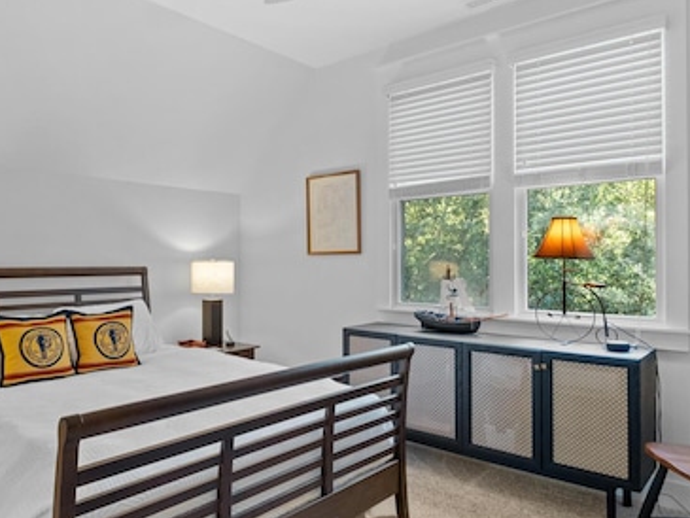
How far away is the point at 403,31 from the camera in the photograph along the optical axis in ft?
12.7

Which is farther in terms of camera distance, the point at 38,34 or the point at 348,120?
the point at 348,120

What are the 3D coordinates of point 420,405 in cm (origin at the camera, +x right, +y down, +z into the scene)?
(44, 89, 348)

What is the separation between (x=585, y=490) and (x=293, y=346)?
233cm

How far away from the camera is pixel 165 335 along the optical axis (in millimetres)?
4517

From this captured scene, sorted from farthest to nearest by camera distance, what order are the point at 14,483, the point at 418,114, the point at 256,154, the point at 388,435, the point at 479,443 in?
1. the point at 256,154
2. the point at 418,114
3. the point at 479,443
4. the point at 388,435
5. the point at 14,483

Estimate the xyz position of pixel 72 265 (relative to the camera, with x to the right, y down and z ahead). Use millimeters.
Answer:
(-1984, 49, 3841)

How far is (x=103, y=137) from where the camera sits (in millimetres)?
3770

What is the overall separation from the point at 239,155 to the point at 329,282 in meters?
1.36

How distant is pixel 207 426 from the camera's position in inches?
81.0

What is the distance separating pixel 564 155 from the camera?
136 inches

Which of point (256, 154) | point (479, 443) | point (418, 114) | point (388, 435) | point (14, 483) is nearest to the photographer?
point (14, 483)

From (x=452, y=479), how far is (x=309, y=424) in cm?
154

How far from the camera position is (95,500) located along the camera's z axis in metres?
1.45

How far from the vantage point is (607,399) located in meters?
2.85

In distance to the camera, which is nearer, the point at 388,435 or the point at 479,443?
the point at 388,435

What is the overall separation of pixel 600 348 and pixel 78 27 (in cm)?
337

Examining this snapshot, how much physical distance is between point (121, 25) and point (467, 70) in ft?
7.22

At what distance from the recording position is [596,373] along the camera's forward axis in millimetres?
2896

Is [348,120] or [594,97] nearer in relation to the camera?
[594,97]

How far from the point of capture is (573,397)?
9.66 ft

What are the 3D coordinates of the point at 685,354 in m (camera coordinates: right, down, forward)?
(1.71, 0.49, 3.10)

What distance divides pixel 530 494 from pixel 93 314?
106 inches
